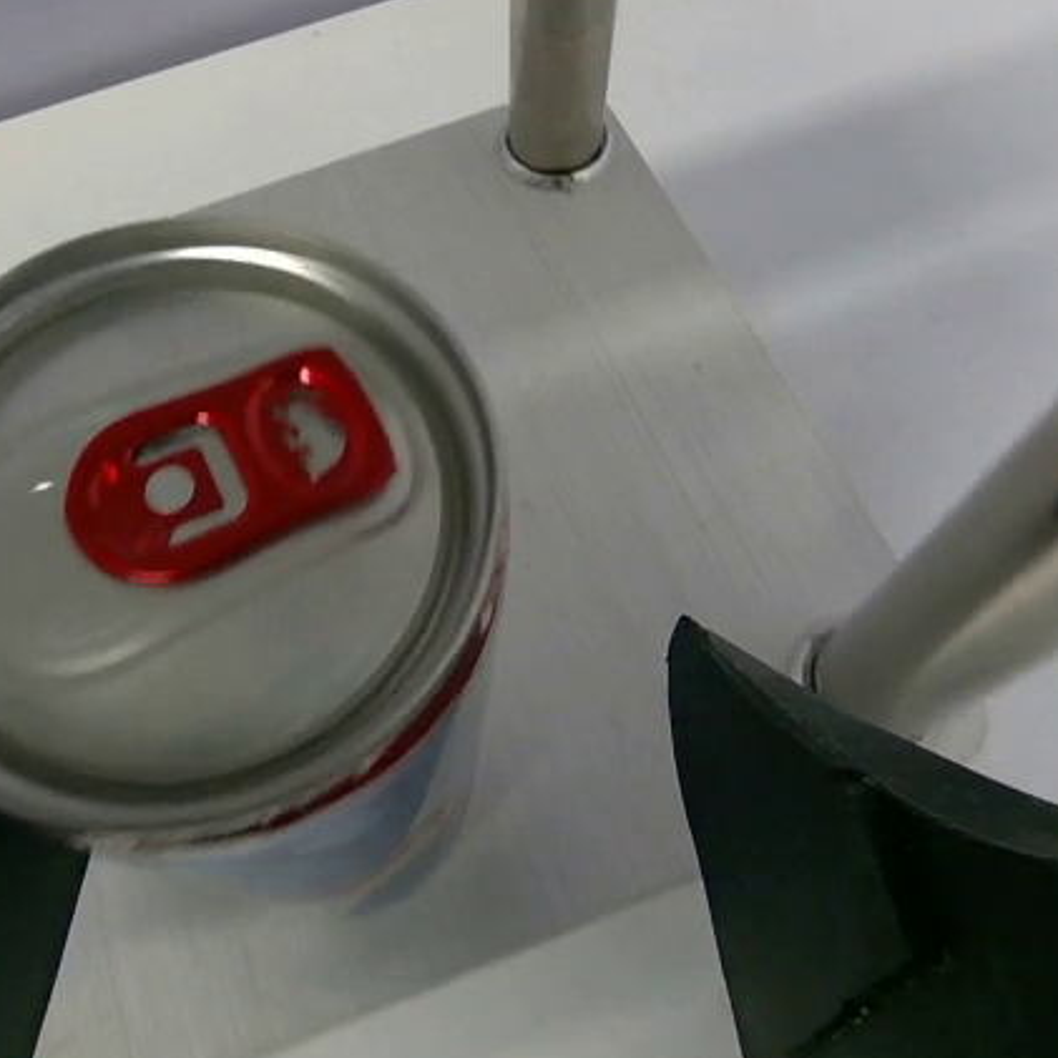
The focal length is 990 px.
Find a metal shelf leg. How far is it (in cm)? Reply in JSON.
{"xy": [554, 43], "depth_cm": 22.1}
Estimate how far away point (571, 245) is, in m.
0.246
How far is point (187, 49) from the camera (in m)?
0.368
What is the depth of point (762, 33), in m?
0.361
